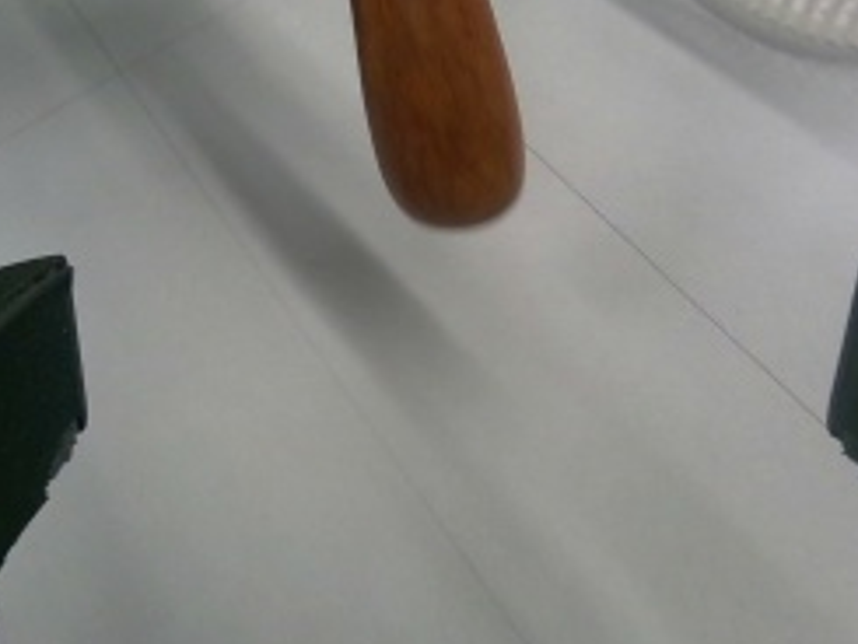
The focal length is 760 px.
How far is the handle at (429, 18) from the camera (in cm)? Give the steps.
True size ≈ 2.5 cm
Endpoints: (354, 34), (488, 7)
Apparent size = √((488 - 354)² + (34 - 7)²) = 137 px
Distance = focal length × true size / apparent size = 760 × 2.5 / 137 = 13.9 cm
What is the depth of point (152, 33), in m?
0.294
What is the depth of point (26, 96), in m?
0.286
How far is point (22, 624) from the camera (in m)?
0.194
